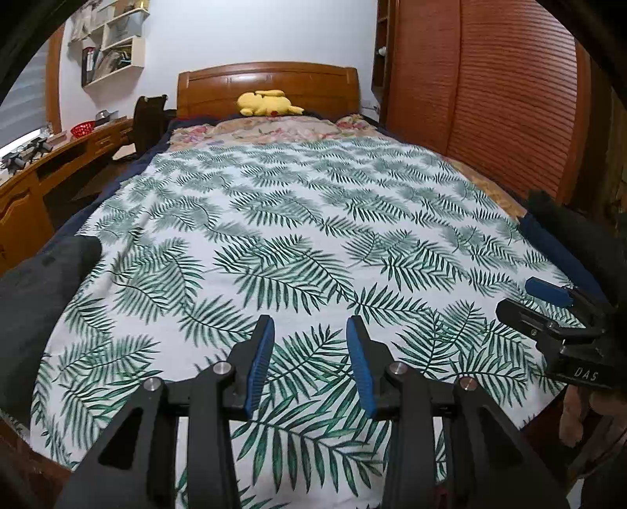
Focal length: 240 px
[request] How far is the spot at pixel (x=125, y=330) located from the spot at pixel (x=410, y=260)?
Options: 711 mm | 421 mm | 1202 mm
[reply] 421 mm
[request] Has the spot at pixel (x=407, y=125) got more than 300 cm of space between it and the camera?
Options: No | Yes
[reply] No
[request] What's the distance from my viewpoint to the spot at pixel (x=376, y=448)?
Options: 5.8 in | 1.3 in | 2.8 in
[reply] 5.8 in
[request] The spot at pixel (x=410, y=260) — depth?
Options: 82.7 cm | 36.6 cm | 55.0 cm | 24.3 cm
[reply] 36.6 cm
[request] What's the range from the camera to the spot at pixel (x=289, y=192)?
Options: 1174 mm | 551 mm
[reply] 551 mm
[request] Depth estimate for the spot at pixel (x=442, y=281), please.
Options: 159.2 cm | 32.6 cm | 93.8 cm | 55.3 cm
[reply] 32.6 cm
